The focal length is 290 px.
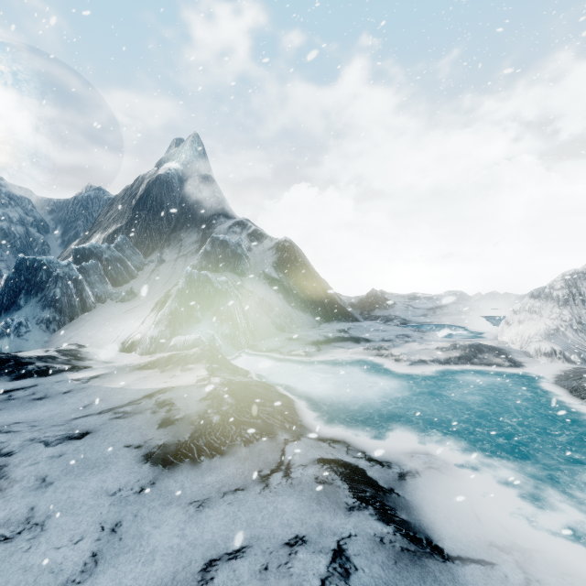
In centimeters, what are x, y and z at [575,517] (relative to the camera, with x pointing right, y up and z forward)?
(493, -392, 511)

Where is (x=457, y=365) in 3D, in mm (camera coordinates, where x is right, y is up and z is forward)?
(8020, -3552, 14297)

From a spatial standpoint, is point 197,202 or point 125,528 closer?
point 125,528

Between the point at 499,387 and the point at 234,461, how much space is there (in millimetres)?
10875

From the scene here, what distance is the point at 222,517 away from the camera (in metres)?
4.81

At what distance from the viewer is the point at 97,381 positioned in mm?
12297

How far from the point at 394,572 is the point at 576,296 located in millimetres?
20662

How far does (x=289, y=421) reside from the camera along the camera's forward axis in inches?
324

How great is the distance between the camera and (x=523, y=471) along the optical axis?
21.2 feet

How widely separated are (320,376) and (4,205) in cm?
8011

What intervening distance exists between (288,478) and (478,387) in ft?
32.0

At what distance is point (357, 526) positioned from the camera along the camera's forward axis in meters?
4.41

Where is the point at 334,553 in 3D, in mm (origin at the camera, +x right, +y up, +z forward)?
(563, -3518, 3957)

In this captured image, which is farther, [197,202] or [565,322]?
[197,202]

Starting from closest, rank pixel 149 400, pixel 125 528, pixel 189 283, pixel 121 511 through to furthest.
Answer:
pixel 125 528, pixel 121 511, pixel 149 400, pixel 189 283

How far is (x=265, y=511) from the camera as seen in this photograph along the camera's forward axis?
4859mm

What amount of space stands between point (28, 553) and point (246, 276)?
27.4 metres

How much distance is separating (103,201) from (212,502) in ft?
265

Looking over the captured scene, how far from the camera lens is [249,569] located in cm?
374

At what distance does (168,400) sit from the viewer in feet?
29.3

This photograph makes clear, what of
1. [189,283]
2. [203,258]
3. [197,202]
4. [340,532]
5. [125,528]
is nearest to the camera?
[340,532]

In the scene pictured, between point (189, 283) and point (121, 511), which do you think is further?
point (189, 283)

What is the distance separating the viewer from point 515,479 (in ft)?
20.2
